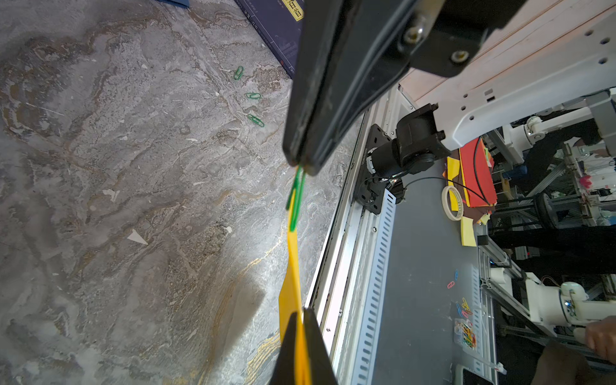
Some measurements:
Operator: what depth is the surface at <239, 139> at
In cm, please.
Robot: 30.8 centimetres
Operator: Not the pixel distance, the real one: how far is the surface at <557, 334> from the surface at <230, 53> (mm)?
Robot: 1165 millimetres
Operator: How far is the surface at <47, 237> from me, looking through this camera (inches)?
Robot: 7.4 inches
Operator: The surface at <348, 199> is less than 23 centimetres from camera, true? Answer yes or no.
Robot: no
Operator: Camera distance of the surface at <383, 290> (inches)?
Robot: 15.3 inches
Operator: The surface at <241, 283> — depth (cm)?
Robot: 26.4 centimetres
